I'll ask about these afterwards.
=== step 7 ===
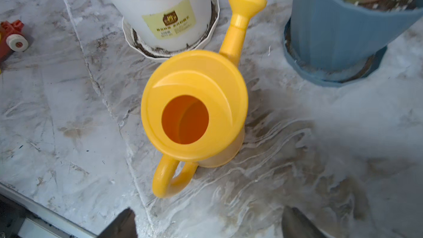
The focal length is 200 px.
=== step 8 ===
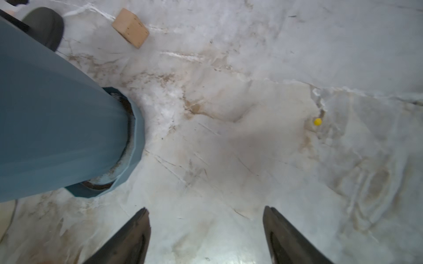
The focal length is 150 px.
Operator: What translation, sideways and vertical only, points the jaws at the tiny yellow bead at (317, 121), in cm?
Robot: Move 10.6cm right and 3.1cm up to align with the tiny yellow bead at (317, 121).
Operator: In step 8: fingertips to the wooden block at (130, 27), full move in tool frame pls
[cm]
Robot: 10.6cm left, 11.5cm up and 17.3cm forward to reach the wooden block at (130, 27).
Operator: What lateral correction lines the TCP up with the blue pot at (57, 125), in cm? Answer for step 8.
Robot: Close to 11.2cm left.
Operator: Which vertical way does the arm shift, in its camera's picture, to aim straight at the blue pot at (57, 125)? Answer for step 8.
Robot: Up from the camera's view.
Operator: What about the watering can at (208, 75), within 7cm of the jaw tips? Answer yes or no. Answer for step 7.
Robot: No
